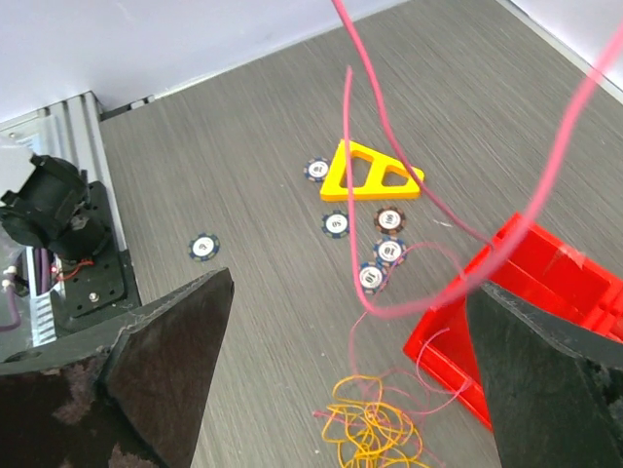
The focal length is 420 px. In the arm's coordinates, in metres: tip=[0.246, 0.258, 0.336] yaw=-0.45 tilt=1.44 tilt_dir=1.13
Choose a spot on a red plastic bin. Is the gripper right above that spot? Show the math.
Red plastic bin: pixel (557, 280)
Where the gripper would land: (374, 421)
Offset right in the picture ≈ 0.198 m
Offset up in the picture ≈ 0.130 m
Picture right, in the arm's axes = (cos(yaw), sin(yaw)) = (cos(-0.45), sin(-0.45)) = (0.900, -0.435)
Picture up, in the arm's axes = (-sin(yaw), cos(yaw)) = (0.435, 0.900)
Move = offset right · picture right + offset up · picture up = 0.198 · (0.900, -0.435) + 0.130 · (0.435, 0.900) = (0.235, 0.031) m
Goal = tip + move = (0.246, 0.258) + (0.235, 0.031) = (0.481, 0.289) m
Length of the move = √(0.235² + 0.031²) = 0.237 m
Lined up (within 0.02 m)? 0.237 ≥ 0.02, so no
